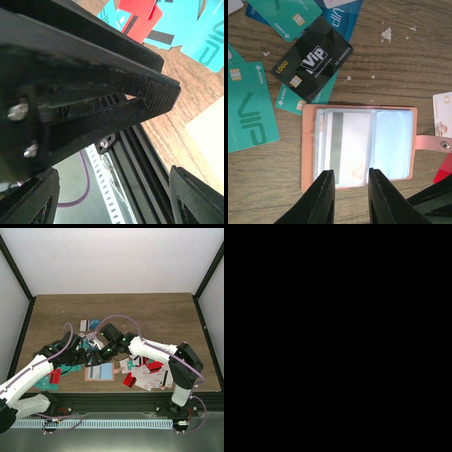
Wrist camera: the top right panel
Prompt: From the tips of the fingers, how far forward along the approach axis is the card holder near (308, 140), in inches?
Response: 4in

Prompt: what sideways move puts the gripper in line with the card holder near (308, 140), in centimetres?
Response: left: 5cm

